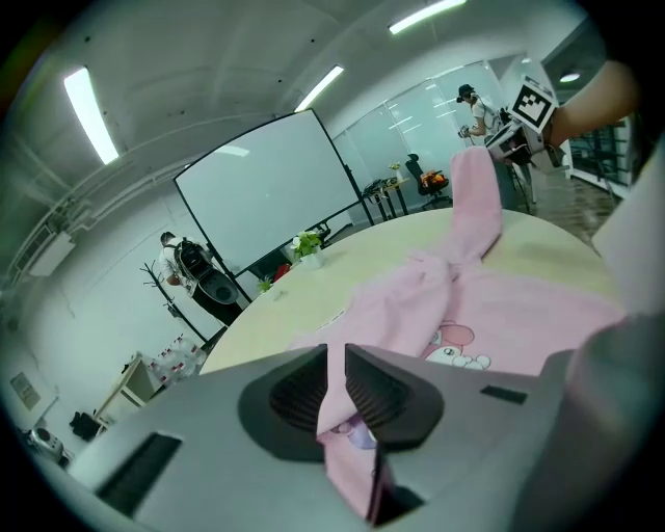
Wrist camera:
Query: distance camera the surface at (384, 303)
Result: Approx. 0.246 m.
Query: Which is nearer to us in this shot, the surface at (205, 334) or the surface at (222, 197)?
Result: The surface at (222, 197).
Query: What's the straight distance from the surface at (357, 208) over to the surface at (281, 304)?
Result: Approx. 4.268 m.
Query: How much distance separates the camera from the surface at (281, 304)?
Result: Approx. 0.479 m.
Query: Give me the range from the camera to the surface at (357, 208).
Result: Approx. 4.244 m.
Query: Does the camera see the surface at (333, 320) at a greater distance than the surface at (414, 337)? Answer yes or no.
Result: Yes.
